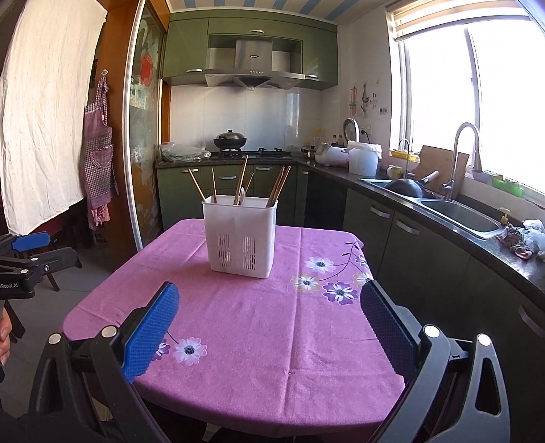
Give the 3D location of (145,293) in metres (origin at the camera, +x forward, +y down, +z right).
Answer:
(0.378, 0.144, -0.253)

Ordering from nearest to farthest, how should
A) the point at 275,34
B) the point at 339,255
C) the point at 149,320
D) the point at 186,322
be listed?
the point at 149,320 → the point at 186,322 → the point at 339,255 → the point at 275,34

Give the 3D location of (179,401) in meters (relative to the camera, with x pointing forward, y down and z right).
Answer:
(0.193, 0.225, -0.114)

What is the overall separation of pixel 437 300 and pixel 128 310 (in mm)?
869

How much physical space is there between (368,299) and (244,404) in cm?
22.4

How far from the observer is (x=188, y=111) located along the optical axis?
2073 millimetres

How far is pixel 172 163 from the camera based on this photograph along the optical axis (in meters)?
1.783

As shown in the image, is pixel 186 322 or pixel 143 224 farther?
pixel 143 224

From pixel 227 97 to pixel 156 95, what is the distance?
79.6 cm

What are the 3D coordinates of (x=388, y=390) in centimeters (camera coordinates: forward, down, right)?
(20.6, 22.7, 15.9)

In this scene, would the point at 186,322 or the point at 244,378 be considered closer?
the point at 244,378

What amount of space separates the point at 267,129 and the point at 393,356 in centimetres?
251.6

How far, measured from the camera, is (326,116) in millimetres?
2283

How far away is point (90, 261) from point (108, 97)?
1.480m

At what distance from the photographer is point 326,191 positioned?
146.0cm

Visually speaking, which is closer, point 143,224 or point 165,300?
point 165,300

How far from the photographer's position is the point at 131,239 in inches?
52.97

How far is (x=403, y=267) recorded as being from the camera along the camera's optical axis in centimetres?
76.5

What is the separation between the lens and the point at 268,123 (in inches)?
91.51

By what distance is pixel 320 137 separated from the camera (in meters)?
2.402

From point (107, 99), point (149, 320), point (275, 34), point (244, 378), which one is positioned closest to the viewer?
point (149, 320)

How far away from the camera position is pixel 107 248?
5.979ft

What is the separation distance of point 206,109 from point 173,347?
2370 mm
